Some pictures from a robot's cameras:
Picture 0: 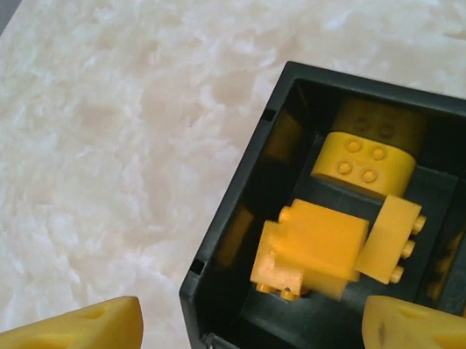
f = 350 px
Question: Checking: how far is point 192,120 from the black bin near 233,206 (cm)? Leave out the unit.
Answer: 14.3

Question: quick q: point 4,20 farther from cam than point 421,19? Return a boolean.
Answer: true

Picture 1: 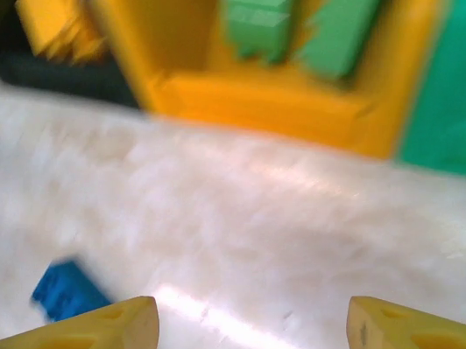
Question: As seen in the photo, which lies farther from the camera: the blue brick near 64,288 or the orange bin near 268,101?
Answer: blue brick

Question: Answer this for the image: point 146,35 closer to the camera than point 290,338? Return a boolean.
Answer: true

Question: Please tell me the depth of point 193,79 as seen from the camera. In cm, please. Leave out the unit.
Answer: 15.9

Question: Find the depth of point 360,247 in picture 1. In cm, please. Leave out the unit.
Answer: 17.5

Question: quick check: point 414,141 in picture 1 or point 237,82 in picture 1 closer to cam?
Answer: point 414,141 in picture 1

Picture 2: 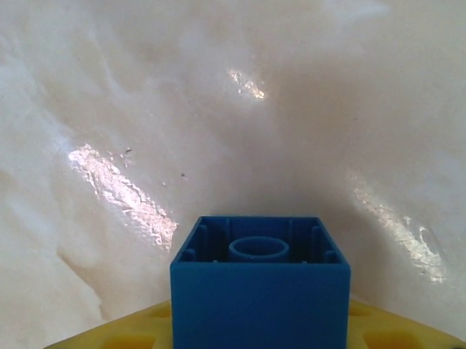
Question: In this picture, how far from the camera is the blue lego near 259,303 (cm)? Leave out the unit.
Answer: 5.8

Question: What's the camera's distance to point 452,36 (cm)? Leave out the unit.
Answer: 7.8

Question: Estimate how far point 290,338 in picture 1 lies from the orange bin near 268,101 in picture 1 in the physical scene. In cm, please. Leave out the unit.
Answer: 13.0

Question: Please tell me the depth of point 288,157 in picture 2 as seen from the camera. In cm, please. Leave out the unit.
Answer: 8.8

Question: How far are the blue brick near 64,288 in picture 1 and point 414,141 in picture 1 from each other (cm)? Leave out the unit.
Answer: 22.1

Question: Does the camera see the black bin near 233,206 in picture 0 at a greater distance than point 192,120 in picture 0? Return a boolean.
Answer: false

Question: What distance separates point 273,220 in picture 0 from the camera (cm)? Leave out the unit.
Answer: 23.6

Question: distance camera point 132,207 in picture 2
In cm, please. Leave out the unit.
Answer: 9.7

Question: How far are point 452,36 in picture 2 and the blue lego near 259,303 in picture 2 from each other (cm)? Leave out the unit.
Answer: 7.5

